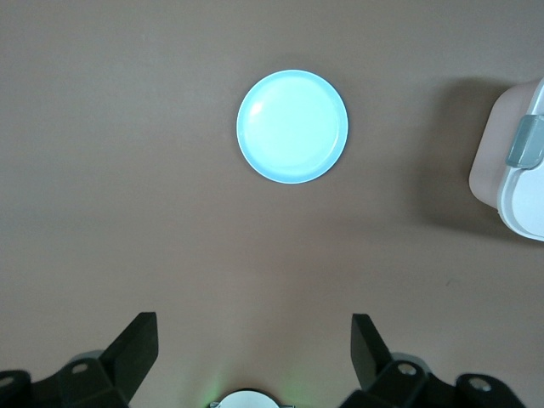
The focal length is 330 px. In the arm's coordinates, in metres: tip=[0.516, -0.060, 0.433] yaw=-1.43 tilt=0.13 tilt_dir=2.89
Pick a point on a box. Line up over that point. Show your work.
Box: at (518, 165)
Going straight down, the gripper lands at: (281, 192)
Gap right in the picture ≈ 0.307 m
Gap up in the picture ≈ 0.056 m
Picture right, in the arm's axes = (cos(yaw), sin(yaw)) = (cos(-1.43), sin(-1.43)) = (0.140, -0.990)
Picture up, in the arm's axes = (-sin(yaw), cos(yaw)) = (0.990, 0.140)
Move = gap right × picture right + gap up × picture up = 0.307 × (0.140, -0.990) + 0.056 × (0.990, 0.140) = (0.098, -0.296) m
Goal = tip + move = (0.516, -0.060) + (0.098, -0.296) = (0.614, -0.356) m
Distance to move = √(0.098² + (-0.296)²) = 0.312 m
Lined up already (within 0.02 m)? 0.312 ≥ 0.02, so no
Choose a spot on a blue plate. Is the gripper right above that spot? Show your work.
Blue plate: at (293, 126)
Going straight down, the gripper lands at: (281, 192)
Gap right in the picture ≈ 0.023 m
Gap up in the picture ≈ 0.115 m
Picture right, in the arm's axes = (cos(yaw), sin(yaw)) = (cos(-1.43), sin(-1.43)) = (0.140, -0.990)
Picture up, in the arm's axes = (-sin(yaw), cos(yaw)) = (0.990, 0.140)
Move = gap right × picture right + gap up × picture up = 0.023 × (0.140, -0.990) + 0.115 × (0.990, 0.140) = (0.117, -0.007) m
Goal = tip + move = (0.516, -0.060) + (0.117, -0.007) = (0.633, -0.067) m
Distance to move = √(0.117² + (-0.007)²) = 0.117 m
Lined up (within 0.02 m)? 0.117 ≥ 0.02, so no
